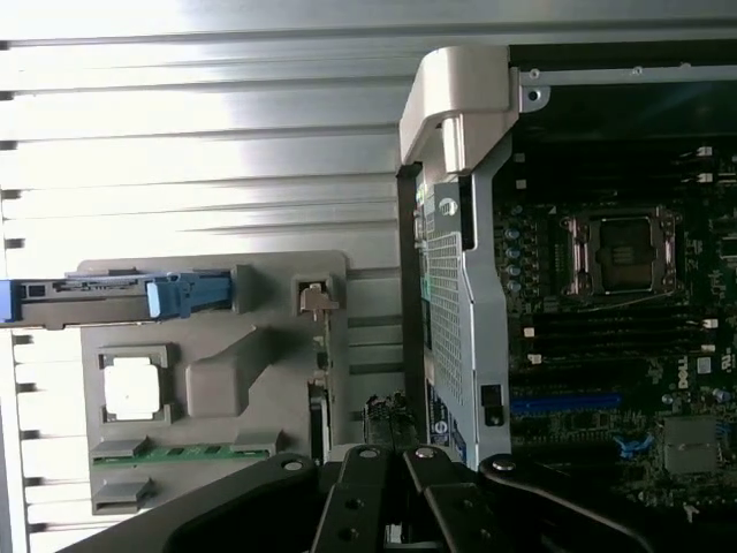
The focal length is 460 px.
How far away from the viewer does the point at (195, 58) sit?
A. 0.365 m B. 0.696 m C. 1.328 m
A

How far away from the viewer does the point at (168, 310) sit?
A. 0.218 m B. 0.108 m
A

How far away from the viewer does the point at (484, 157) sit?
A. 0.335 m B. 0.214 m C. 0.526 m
B

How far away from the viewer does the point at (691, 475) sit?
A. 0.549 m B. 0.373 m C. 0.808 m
B

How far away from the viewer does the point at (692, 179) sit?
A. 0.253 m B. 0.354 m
B

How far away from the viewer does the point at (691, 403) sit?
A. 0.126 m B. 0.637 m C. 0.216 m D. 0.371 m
D

